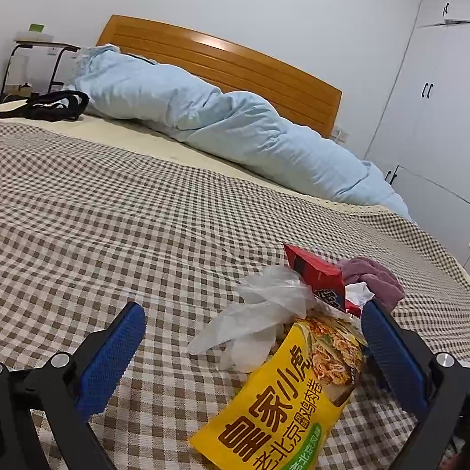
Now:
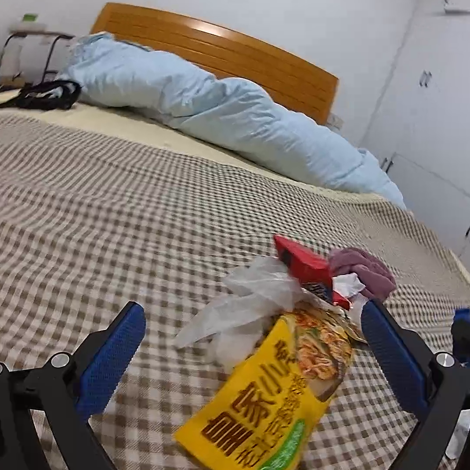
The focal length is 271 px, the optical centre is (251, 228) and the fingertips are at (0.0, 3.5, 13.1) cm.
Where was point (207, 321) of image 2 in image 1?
[220, 329]
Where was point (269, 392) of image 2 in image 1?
[286, 396]
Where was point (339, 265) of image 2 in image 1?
[348, 274]
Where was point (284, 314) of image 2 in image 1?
[298, 321]
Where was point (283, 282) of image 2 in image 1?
[296, 289]
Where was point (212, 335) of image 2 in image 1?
[225, 343]
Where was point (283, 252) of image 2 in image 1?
[295, 260]
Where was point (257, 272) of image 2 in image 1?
[269, 279]
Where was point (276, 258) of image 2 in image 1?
[287, 267]
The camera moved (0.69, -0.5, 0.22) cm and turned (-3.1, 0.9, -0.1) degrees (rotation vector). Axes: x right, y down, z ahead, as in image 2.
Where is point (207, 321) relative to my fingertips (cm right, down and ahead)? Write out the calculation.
Same point in image 1: (220, 329)
Lens distortion: small
Without the rotation = (220, 329) rotated by (3.1, -0.9, 0.1) degrees = (216, 313)
Parallax in x = 216 - 207 = 9 px, too small to triangulate
Depth ≈ 18.1 cm
Right of the camera ≈ -3.1 cm
Down from the camera ≈ 6.6 cm
Offset = (right, down, depth) - fingertips = (-3.1, 6.6, 18.1) - (0.0, 3.5, 13.1) = (-3.1, 3.1, 5.0) cm
Is that point where the fingertips would close? no
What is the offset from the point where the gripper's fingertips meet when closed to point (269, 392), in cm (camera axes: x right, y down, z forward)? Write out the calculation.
Same point in image 1: (286, 396)
Lens distortion: too large to triangulate
Depth ≈ 12.7 cm
Right of the camera ≈ 1.0 cm
Down from the camera ≈ 8.9 cm
Offset = (right, down, depth) - fingertips = (1.0, 8.9, 12.7) - (0.0, 3.5, 13.1) = (1.0, 5.4, -0.4) cm
Is that point where the fingertips would close? no
